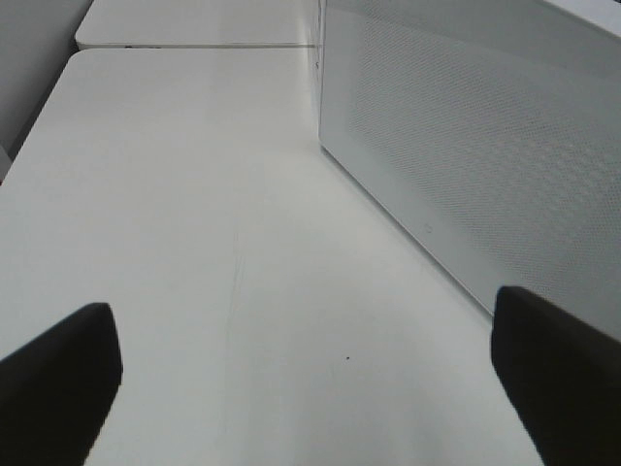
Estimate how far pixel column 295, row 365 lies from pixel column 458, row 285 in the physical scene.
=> Pixel column 295, row 365 lies at a distance from pixel column 458, row 285 of about 16.2 centimetres.
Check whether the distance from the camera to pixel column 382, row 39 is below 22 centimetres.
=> no
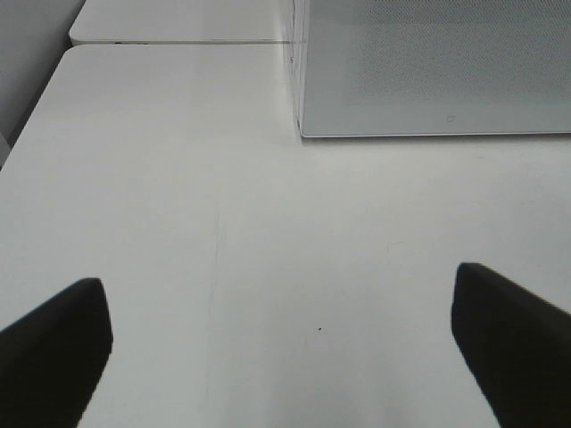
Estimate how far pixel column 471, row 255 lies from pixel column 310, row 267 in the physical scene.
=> Pixel column 471, row 255 lies at a distance from pixel column 310, row 267 of about 15.8 centimetres.
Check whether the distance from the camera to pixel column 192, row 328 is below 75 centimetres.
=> yes
